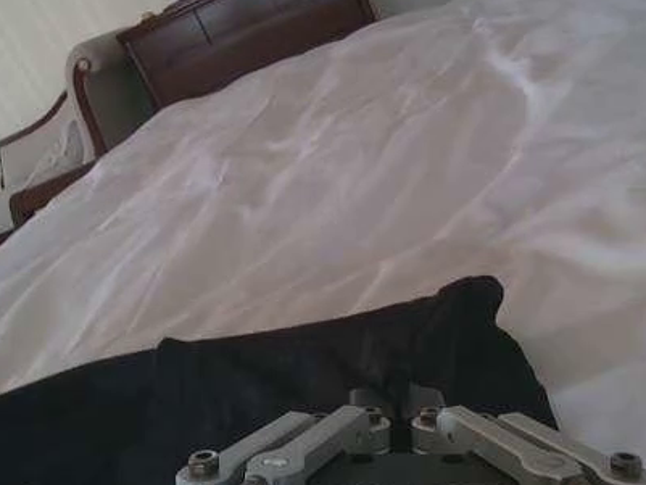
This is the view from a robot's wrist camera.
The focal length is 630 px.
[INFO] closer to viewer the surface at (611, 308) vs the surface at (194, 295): the surface at (611, 308)
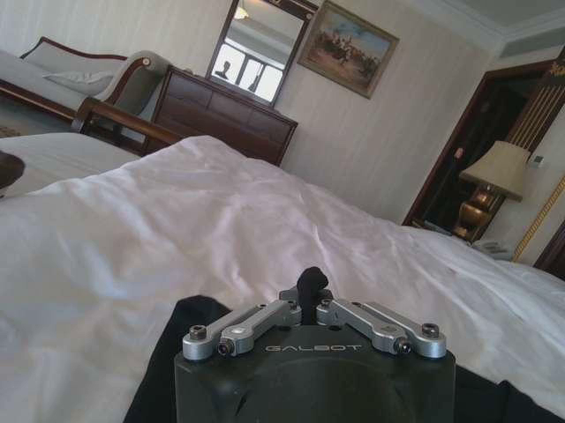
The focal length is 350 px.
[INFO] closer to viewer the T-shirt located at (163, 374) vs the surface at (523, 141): the T-shirt located at (163, 374)
